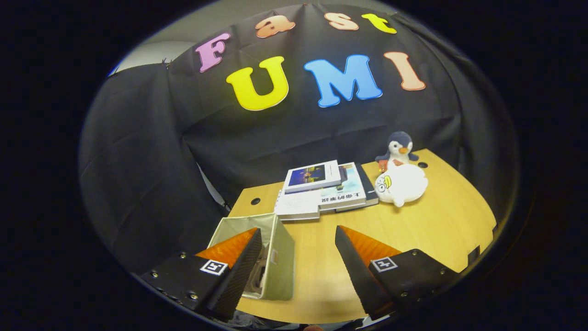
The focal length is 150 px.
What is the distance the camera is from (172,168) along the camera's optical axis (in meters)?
0.692

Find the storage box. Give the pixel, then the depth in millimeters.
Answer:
(275, 257), 278 millimeters

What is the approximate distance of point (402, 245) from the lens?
0.302 metres

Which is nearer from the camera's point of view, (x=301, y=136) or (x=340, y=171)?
(x=340, y=171)

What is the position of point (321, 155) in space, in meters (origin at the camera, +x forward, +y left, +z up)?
(0.834, -0.133, 0.104)

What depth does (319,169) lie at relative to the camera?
63.8 centimetres

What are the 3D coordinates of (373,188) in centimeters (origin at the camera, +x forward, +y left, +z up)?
(50.9, -27.9, -7.2)

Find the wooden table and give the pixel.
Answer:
(441, 220)

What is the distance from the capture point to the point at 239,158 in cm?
87.0

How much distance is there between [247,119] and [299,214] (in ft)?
2.037

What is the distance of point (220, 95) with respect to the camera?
0.666 metres

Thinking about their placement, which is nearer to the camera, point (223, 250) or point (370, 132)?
point (223, 250)

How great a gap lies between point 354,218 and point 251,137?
2.280 ft

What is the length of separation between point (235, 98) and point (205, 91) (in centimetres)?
23.4

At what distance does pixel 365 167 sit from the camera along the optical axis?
2.320ft

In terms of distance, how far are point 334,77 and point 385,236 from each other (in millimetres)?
795

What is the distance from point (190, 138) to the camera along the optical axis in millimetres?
806

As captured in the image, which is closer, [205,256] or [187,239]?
[205,256]

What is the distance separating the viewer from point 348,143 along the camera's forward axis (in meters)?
0.783
